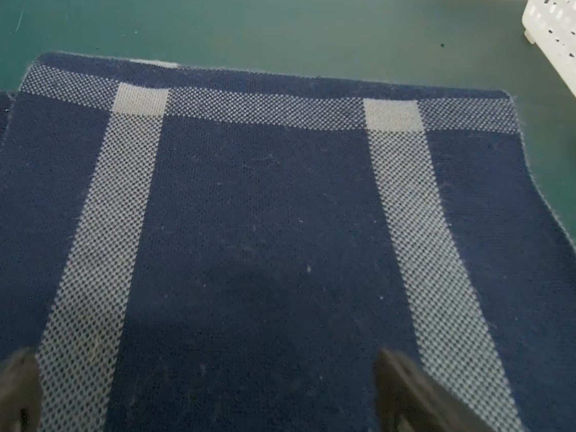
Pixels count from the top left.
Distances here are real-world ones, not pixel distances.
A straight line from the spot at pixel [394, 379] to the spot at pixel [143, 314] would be 3.5 in long.
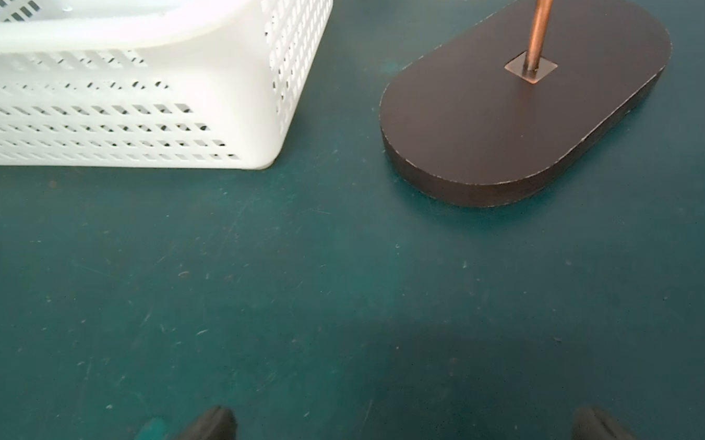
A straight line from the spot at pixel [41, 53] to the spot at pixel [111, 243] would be 3.7 in long.
